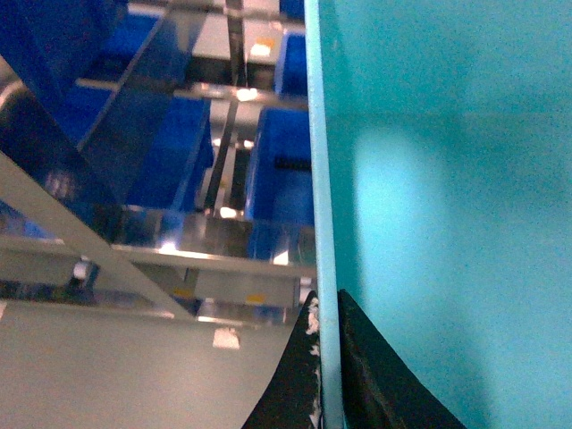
[INFO] lens-to-pixel (359,198) distance: 188 millimeters
[INFO] dist pixel (475,226) to pixel (441,411): 145 millimeters
[INFO] pixel (35,62) camera depth: 315 millimeters
[INFO] depth to pixel (441,411): 62 millimeters
[INFO] camera range to pixel (458,290): 175 millimeters
[INFO] camera-to-pixel (350,121) distance: 203 millimeters
[INFO] viewer distance to pixel (475,226): 186 millimeters
[INFO] pixel (494,236) depth from viewpoint: 185 millimeters
